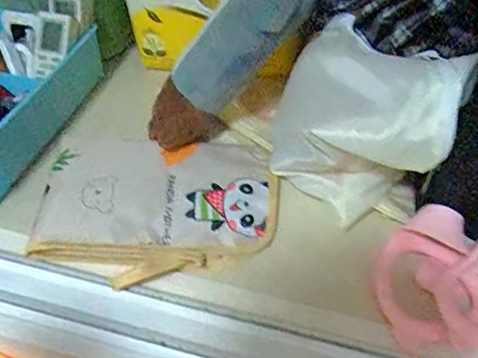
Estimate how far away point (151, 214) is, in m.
0.485
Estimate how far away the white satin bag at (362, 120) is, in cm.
48.4
